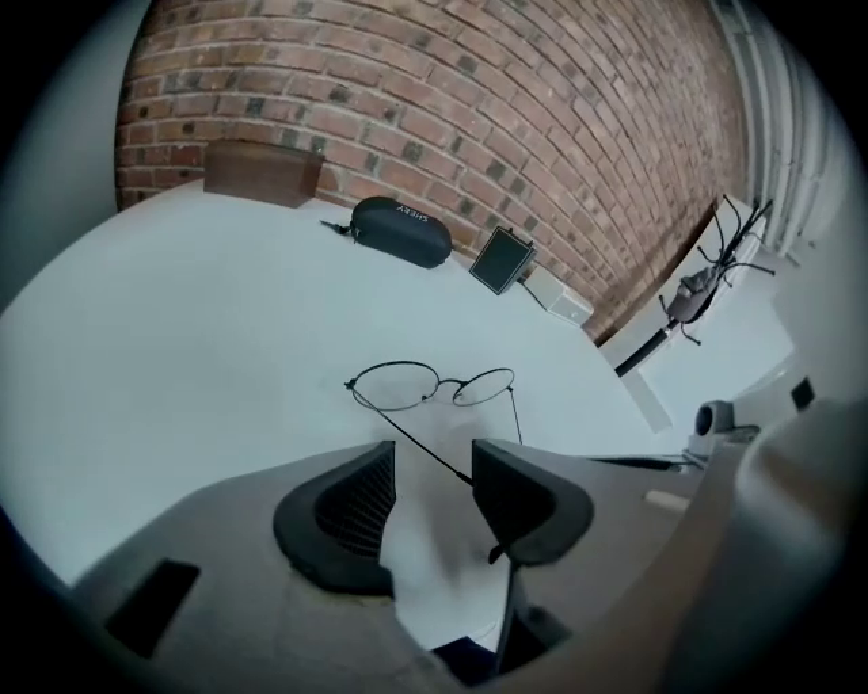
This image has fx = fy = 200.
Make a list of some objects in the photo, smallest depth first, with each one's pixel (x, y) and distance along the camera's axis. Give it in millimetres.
black wire-frame eyeglasses: [393, 385], 154 mm
white box: [555, 297], 534 mm

